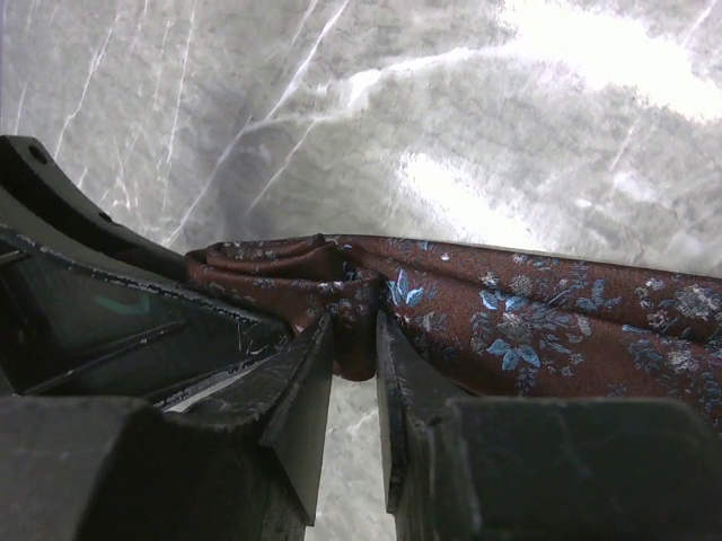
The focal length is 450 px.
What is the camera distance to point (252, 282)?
0.145 meters

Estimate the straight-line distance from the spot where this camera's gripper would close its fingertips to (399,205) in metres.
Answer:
0.042

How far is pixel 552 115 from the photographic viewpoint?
115 mm

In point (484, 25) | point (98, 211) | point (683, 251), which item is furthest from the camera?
point (98, 211)

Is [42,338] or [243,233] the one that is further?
[243,233]

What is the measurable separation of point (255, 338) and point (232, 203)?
8.4cm

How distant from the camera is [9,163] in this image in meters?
0.153

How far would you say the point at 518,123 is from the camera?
4.77 inches

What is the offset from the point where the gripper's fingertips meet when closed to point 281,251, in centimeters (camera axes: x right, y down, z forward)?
(-2.5, -2.4, 0.2)

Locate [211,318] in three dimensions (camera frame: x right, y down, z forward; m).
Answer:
(-0.051, 0.016, 0.143)

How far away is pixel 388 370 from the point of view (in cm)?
9.8

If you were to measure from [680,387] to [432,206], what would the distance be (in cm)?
8.1

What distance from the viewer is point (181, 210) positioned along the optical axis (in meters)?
0.238

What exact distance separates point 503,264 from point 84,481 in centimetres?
11.0

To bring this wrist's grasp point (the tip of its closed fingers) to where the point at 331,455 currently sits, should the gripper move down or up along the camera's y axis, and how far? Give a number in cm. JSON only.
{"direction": "down", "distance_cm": 6.2}

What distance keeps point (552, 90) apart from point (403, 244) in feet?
0.200

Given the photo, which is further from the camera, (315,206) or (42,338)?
(315,206)

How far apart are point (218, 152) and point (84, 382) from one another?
116 millimetres

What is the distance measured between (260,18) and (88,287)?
12.4 cm

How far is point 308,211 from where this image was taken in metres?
0.177

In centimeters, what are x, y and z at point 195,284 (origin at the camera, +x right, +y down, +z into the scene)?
(-6.1, 0.6, 15.4)

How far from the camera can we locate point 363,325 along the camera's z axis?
5.66 inches

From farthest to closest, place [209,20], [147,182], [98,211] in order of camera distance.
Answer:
1. [147,182]
2. [209,20]
3. [98,211]

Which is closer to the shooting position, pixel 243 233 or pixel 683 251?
pixel 683 251

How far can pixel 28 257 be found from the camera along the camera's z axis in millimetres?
127

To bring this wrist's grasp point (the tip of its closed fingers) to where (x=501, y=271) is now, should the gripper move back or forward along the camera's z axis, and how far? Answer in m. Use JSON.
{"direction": "back", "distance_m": 0.026}

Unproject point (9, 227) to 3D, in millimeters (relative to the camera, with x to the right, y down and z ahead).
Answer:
(-100, -11, 122)
